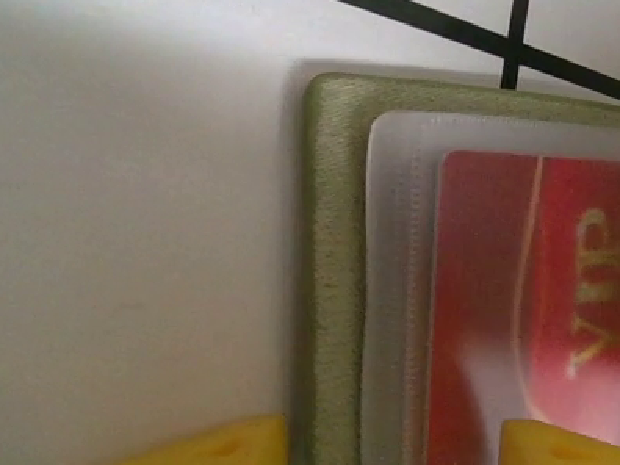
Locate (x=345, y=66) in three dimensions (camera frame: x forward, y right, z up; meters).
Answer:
(0.094, 0.006, 0.025)

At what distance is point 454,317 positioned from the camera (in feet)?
0.311

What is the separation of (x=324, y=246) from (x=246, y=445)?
29mm

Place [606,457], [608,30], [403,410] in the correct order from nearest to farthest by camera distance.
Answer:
[606,457]
[403,410]
[608,30]

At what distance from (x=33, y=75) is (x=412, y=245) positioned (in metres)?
0.055

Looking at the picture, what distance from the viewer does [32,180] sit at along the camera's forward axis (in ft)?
0.256

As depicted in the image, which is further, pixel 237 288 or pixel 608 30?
pixel 608 30

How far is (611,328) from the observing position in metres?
0.112

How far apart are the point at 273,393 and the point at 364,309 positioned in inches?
0.74

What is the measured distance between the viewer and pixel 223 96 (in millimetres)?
87

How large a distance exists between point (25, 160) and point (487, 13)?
0.252 feet

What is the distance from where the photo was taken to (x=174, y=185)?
85 millimetres

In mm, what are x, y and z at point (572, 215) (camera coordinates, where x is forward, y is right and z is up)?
(103, 46, 3)

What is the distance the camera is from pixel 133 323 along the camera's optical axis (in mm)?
85

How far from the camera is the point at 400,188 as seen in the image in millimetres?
94

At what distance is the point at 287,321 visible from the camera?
0.095 m

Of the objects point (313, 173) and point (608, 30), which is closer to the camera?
point (313, 173)

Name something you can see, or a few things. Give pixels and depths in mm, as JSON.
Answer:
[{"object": "red credit card", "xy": [542, 281], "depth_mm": 101}]
